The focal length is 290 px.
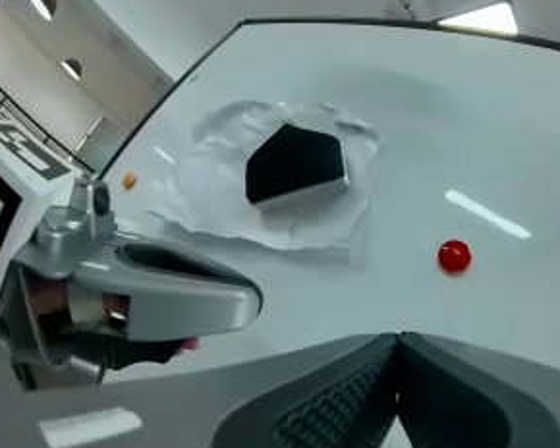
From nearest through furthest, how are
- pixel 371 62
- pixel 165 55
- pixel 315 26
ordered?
pixel 371 62 < pixel 315 26 < pixel 165 55

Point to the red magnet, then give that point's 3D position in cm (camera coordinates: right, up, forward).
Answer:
(454, 259), at (14.8, -3.5, 22.2)

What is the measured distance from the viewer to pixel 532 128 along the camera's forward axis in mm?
228

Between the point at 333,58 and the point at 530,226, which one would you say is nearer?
the point at 530,226

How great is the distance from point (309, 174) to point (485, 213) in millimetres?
184

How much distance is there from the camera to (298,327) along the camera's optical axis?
0.903 ft

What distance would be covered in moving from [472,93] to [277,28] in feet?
1.557

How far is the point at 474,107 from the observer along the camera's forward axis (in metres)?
0.276

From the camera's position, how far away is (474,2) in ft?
5.261

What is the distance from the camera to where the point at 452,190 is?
9.88 inches

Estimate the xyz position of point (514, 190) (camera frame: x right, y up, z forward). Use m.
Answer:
(0.222, 0.029, 0.217)

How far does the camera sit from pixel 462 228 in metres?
0.232

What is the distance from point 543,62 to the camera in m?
0.248

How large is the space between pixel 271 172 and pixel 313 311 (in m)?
0.152

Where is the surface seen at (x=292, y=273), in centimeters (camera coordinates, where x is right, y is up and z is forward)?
(1.1, -5.0, 30.2)

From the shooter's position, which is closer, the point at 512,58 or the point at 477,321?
the point at 477,321

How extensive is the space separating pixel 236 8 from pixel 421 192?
8.698 feet

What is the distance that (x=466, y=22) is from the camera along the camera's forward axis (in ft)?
3.775
